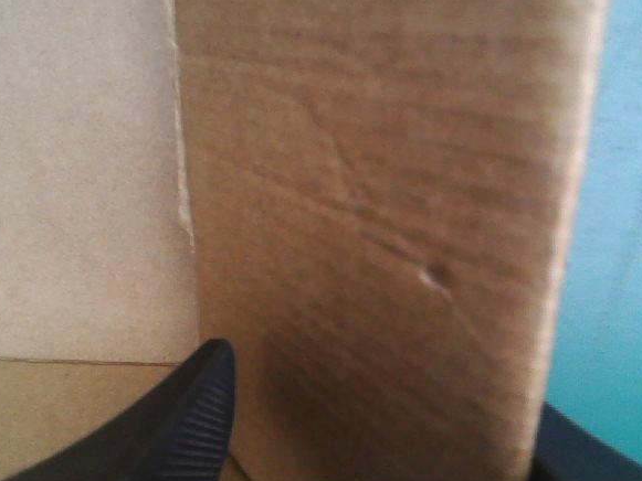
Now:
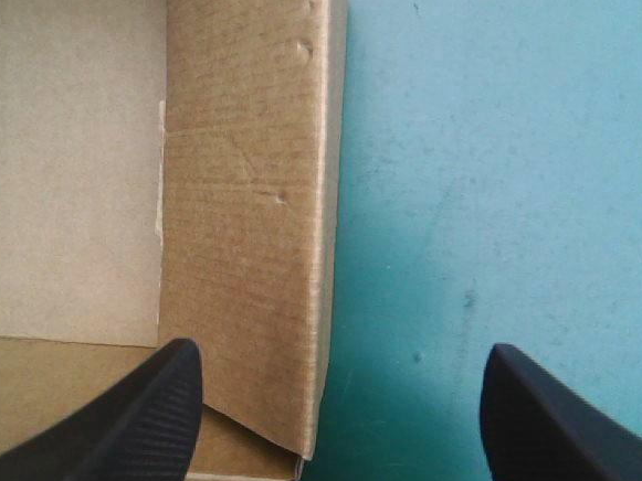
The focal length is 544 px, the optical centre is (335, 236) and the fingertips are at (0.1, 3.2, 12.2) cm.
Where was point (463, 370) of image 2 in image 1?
[624, 282]
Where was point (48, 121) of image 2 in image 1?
out of view
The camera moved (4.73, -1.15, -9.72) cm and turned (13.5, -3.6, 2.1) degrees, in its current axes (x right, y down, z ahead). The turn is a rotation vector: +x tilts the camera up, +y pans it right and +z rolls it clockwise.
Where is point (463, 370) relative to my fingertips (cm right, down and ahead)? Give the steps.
Match in image 1: (624, 282)
Lens distortion: small
With the camera's turn undone = (624, 282) rotated by (-13.5, 3.6, -2.1) degrees = (689, 408)
Disparity in x = 689 - 463 = 226 px
Pixels from centre = 689 - 335 = 354 px
Depth = (focal length × move right - pixels from centre × move ahead) / disparity = (544 × 4.73 - 354 × (-9.72)) / 226 = (2573.12 - (-3440.88)) / 226 = 6014 / 226 = 26.6 cm
Right of the camera = (x - centre x) × depth / focal length = (463 - 335) × 26.6 / 544 = 6.3 cm
Down from the camera = (y - centre y) × depth / focal length = (370 - 236) × 26.6 / 544 = 6.6 cm
From the fingertips = (right, down, depth) - fingertips = (6.3, 6.6, 26.6) - (0.1, 3.2, 12.2) = (6.2, 3.4, 14.4) cm
Between the fingers? no
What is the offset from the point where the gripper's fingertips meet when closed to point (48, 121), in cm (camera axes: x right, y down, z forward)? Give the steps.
Match in image 1: out of view, so can't triangulate
Depth by eye ≈ 27.1 cm
Right of the camera ≈ -14.1 cm
Down from the camera ≈ -5.7 cm
From the fingertips = (right, down, depth) - fingertips = (-14.1, -5.7, 27.1) - (0.1, 3.2, 12.2) = (-14.2, -8.9, 14.9) cm
Between the fingers? no
